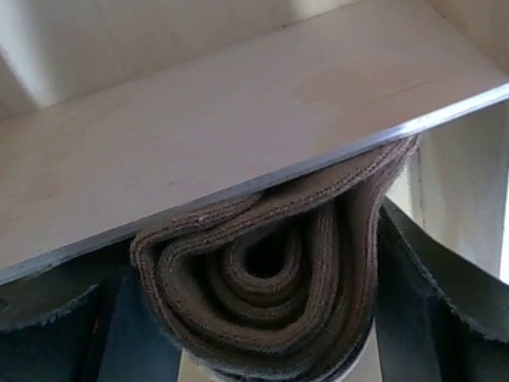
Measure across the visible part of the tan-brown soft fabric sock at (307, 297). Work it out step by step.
Real size ≈ 3.9 cm
Endpoints: (270, 188), (336, 381)
Size in pixels = √((336 - 270)² + (381 - 188)²) = 204 px
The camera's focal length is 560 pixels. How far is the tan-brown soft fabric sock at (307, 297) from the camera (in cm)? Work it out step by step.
Depth = focal length · real size / size in pixels = 560 · 3.9 / 204 = 10.7 cm
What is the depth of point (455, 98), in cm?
10.4
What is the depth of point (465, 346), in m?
0.06
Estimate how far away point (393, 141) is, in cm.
10.3
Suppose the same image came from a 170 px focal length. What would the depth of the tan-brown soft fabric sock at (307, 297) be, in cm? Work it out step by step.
Depth = focal length · real size / size in pixels = 170 · 3.9 / 204 = 3.2 cm
